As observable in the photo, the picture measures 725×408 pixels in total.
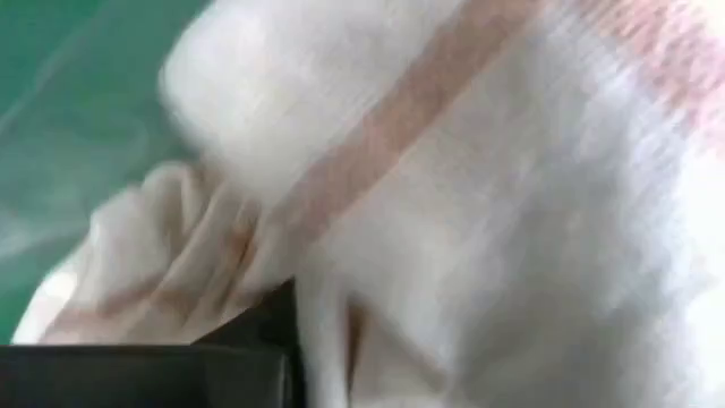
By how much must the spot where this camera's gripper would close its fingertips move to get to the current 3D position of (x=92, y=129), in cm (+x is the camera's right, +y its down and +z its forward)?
(-12.9, -5.1, 4.8)

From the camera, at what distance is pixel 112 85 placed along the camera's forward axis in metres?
0.155

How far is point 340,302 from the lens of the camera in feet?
0.277

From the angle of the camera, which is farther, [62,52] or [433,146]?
[62,52]

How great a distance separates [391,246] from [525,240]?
0.029m

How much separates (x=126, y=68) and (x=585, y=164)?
0.570 ft

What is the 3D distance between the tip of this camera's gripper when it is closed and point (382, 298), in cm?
2.6

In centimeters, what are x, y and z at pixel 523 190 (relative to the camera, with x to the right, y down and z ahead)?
(3.4, -0.3, 7.9)

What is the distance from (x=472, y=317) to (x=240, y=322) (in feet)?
0.161

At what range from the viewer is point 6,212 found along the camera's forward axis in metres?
0.159

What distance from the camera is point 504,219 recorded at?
0.264ft

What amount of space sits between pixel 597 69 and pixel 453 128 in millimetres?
32

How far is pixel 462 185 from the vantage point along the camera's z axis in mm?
83

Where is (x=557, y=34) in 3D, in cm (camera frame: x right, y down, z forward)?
(4.1, -3.7, 7.8)

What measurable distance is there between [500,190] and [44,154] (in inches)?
7.46

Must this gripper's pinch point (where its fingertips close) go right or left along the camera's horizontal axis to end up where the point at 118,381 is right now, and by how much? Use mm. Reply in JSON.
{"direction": "left", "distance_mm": 35}

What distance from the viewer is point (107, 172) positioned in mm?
155

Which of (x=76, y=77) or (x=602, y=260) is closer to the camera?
(x=602, y=260)

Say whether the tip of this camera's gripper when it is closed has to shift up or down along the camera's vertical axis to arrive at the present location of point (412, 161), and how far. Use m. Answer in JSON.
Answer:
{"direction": "up", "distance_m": 0.029}

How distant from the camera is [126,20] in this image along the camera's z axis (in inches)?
6.01

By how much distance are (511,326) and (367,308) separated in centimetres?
3.1

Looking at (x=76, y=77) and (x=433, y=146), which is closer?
(x=433, y=146)

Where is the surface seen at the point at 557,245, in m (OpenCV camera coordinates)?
(0.041, 0.009, 0.078)

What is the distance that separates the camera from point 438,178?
3.34 inches

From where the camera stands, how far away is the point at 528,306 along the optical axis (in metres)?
0.071
